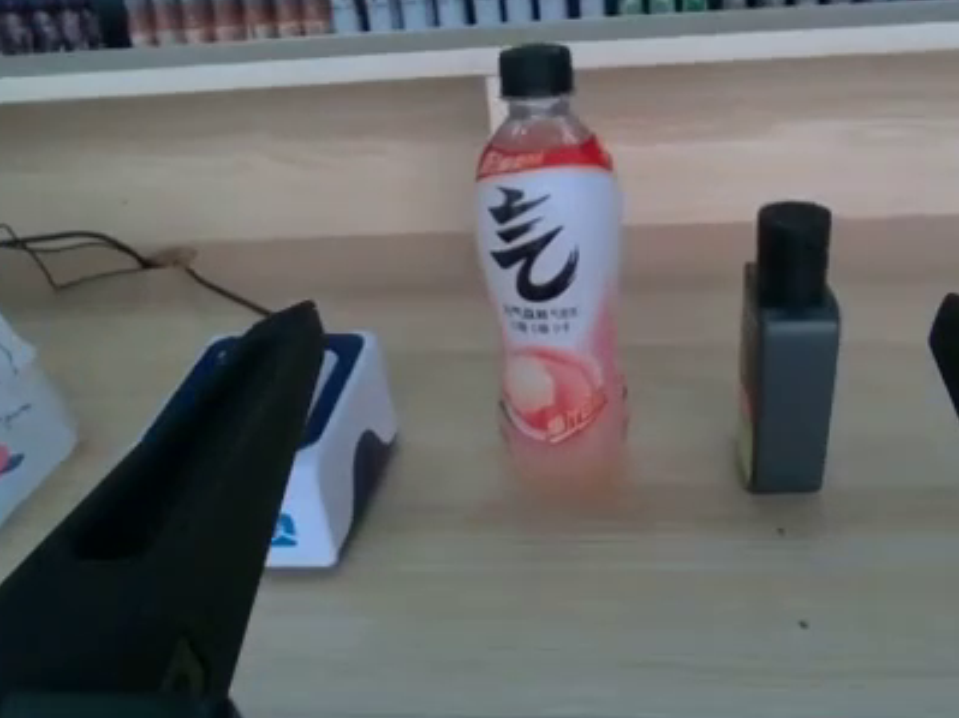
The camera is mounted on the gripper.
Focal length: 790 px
Operator: Determine the length of the bottle near (549, 198). In m, please.
Robot: 0.202 m
Operator: How broad is the bottle near (549, 198) in m?
Robot: 0.056 m
